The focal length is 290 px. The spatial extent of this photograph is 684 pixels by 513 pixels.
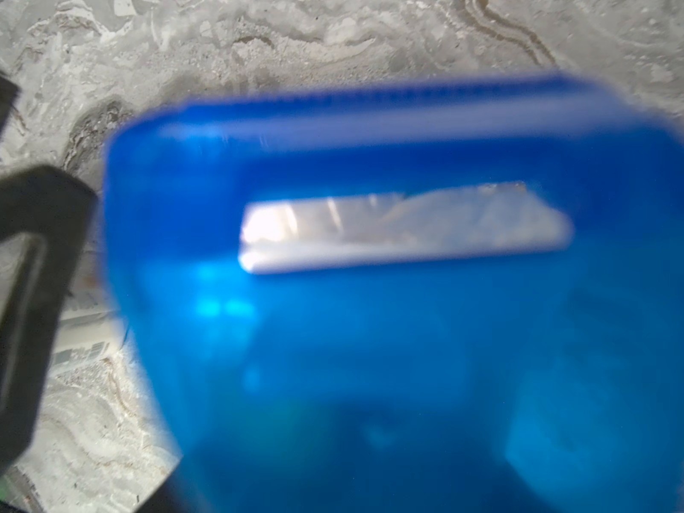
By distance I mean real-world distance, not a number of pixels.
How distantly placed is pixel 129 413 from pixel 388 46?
14.02 inches

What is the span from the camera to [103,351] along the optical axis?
0.258m

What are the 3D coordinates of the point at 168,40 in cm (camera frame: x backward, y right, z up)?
(-25.4, -15.6, 18.2)

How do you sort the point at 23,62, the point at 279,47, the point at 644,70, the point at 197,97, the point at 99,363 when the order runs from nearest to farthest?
the point at 644,70, the point at 279,47, the point at 197,97, the point at 99,363, the point at 23,62

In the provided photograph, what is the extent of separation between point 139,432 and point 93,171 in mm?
236

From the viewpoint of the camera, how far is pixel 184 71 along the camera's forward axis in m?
0.247

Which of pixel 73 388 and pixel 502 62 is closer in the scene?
pixel 502 62

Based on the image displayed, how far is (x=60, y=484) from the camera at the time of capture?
294 millimetres

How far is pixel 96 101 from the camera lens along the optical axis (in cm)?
28.2

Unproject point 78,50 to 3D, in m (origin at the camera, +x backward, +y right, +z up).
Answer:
(-0.292, -0.273, 0.199)

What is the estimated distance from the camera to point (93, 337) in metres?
0.242

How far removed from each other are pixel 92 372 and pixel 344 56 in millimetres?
349

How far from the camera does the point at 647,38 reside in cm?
14.9

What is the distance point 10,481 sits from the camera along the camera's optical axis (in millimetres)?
319

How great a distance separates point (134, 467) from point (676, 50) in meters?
0.468

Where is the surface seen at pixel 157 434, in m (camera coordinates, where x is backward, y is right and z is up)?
(-0.252, -0.161, -0.144)

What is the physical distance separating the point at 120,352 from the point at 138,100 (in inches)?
8.68

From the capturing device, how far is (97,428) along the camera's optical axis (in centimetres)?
27.7

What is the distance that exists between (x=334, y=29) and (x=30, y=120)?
0.360 meters

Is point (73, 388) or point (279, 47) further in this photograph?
point (73, 388)

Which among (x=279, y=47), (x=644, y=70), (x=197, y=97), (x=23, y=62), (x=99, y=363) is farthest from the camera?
(x=23, y=62)

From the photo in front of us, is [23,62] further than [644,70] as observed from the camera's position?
Yes

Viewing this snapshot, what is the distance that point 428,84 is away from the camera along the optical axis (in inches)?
7.26
